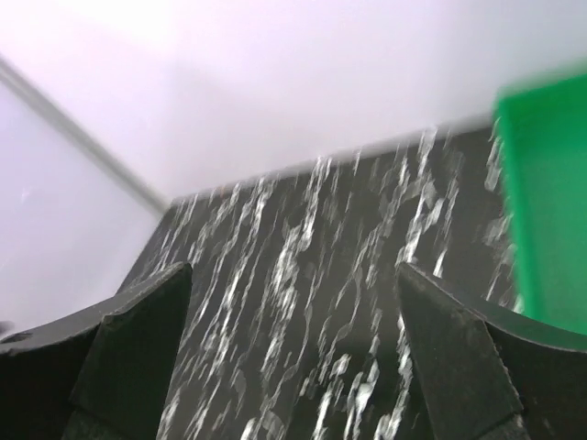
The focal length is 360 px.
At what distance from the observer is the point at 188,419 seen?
1.663ft

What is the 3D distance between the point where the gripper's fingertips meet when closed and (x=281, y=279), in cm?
44.3

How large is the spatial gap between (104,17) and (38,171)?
15.48 inches

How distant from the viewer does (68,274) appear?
822 mm

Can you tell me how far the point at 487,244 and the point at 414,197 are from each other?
0.457ft

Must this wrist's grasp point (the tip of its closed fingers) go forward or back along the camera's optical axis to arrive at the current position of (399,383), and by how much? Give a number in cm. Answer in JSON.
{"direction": "forward", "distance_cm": 23.6}

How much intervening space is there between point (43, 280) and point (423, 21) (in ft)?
2.904

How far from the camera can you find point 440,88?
56.0 cm

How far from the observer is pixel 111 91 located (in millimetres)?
747

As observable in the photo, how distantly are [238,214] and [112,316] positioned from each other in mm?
706

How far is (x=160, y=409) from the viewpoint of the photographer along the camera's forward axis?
0.380 feet

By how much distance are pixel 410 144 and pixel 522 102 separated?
175 millimetres

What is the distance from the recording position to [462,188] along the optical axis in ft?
1.659

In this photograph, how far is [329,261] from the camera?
1.813ft

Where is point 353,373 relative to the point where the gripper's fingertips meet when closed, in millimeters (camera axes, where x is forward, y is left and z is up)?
(271, -68, -156)

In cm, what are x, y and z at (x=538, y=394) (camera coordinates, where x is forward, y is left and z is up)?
(6.3, -4.3, -3.0)

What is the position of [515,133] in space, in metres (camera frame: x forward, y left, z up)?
(0.512, -0.315, 0.131)

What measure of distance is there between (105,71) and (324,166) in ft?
1.566

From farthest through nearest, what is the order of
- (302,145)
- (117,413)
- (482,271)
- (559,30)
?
(302,145) > (559,30) > (482,271) > (117,413)

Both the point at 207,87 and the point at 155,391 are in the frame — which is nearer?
the point at 155,391

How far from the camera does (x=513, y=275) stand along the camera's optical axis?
39.3 cm

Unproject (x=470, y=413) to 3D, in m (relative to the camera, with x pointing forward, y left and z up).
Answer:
(0.087, -0.043, -0.047)

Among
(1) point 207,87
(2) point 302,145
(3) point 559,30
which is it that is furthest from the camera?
(2) point 302,145

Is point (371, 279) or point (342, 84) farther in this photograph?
point (342, 84)

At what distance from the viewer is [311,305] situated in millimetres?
517

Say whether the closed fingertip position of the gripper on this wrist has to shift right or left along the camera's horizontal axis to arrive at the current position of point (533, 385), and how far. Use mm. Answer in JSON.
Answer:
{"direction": "right", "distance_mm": 45}

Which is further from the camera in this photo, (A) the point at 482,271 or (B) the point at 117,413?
(A) the point at 482,271
